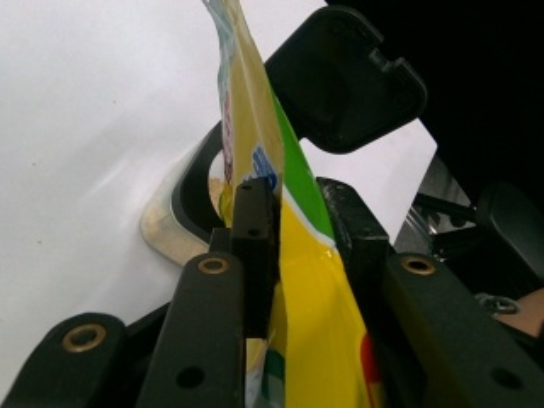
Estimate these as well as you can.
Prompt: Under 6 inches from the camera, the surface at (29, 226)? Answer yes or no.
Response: No

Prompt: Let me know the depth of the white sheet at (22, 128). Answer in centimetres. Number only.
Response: 22.0

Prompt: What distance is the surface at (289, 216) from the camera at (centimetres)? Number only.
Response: 8.8

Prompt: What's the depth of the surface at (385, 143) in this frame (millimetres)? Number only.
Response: 414

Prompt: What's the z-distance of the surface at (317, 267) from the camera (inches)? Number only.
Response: 3.1

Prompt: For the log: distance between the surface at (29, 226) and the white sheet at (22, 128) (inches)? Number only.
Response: 2.5

